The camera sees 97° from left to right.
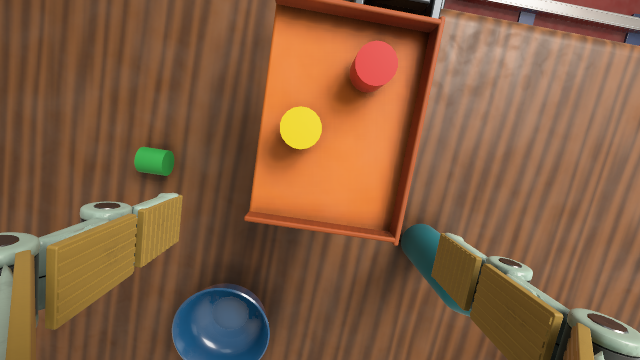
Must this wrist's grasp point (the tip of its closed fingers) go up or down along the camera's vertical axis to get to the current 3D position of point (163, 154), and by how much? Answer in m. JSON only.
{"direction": "up", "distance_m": 0.072}

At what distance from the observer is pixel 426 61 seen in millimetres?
249

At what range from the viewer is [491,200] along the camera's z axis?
1.375 ft

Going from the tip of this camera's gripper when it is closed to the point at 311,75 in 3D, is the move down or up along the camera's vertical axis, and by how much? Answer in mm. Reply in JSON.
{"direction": "up", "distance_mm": 133}

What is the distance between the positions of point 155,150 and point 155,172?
0.03 metres

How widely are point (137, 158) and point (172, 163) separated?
0.04m

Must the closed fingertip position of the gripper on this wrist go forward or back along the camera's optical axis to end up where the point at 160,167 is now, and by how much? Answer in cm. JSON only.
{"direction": "forward", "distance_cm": 16.8}

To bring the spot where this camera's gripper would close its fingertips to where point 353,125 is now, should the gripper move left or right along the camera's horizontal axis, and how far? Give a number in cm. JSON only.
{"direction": "right", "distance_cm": 3.7}

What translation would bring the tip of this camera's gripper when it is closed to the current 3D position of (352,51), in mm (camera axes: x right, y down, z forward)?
(35, -153, 58)

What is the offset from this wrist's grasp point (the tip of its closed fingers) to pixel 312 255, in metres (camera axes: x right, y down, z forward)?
(-0.005, 0.073, 0.227)

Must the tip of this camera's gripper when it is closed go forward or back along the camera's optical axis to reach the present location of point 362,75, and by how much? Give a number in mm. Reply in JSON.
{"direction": "forward", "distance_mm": 29}

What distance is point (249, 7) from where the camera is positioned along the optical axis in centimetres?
37.1

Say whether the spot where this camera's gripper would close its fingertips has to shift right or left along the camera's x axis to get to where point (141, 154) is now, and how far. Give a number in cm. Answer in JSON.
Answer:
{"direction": "left", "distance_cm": 22.1}

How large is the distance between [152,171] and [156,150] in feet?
0.09

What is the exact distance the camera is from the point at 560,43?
38.9 cm

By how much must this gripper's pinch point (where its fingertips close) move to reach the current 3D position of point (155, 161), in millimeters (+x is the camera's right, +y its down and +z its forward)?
(-203, -62, 167)

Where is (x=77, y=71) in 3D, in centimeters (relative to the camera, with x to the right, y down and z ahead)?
(-32.0, -14.3, 37.6)

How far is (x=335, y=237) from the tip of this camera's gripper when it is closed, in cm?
23.1

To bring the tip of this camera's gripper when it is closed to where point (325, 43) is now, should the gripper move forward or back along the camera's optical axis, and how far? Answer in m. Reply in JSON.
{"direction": "forward", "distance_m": 0.056}

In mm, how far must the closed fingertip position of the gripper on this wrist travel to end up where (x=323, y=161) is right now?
92
